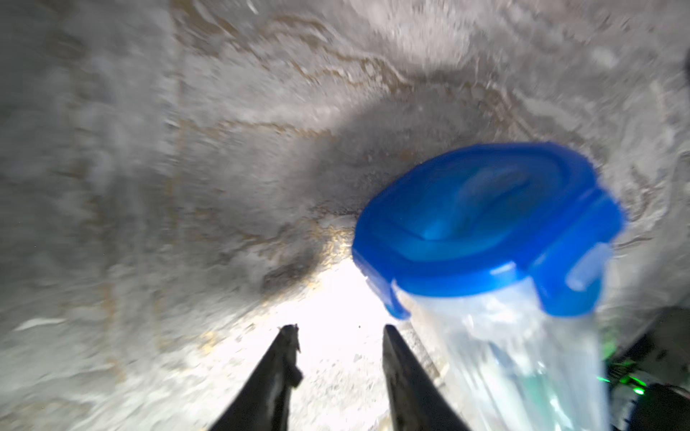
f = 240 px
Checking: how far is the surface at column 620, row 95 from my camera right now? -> About 19.1 cm
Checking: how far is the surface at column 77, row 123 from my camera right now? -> About 9.7 cm
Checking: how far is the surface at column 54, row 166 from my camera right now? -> About 9.7 cm
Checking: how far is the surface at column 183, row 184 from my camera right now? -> About 11.0 cm
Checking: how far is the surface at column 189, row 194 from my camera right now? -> About 11.1 cm
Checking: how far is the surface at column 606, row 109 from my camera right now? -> About 18.8 cm
